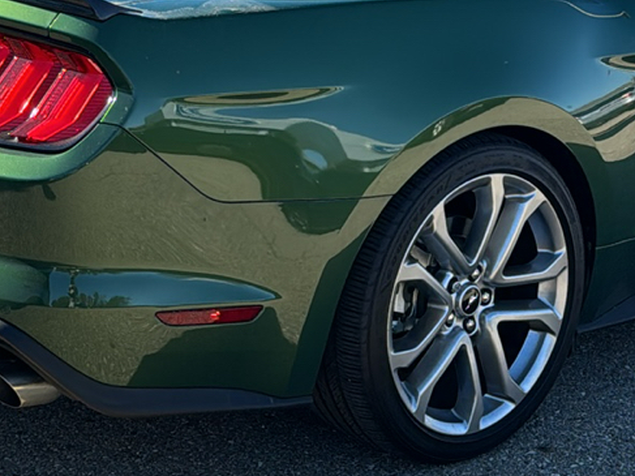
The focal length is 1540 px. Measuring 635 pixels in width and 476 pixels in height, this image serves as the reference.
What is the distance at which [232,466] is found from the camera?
3.56 metres

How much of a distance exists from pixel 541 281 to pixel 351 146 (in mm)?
745

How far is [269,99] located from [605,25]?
103 cm

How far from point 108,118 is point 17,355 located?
0.49 meters

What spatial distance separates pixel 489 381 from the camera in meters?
3.65

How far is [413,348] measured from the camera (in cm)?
347

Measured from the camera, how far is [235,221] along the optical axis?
3034 millimetres

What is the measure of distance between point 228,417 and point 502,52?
1.14 metres

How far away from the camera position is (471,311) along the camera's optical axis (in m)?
3.54

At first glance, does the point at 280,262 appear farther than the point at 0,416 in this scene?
No

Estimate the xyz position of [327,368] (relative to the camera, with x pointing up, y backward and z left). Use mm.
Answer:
(-280, -3352, -22)

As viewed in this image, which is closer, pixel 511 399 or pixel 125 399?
pixel 125 399

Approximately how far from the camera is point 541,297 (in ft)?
12.1

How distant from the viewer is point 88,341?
2964mm

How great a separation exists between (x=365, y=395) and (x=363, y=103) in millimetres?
647

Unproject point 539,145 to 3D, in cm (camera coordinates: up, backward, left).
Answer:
(22, -360, -52)

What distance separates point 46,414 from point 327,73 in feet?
4.03

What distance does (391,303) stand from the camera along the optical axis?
10.9 feet

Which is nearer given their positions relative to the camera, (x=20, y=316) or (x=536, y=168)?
(x=20, y=316)

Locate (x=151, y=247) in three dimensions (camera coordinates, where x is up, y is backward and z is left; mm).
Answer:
(-17, -2964, 318)

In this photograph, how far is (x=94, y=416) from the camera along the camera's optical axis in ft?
12.4
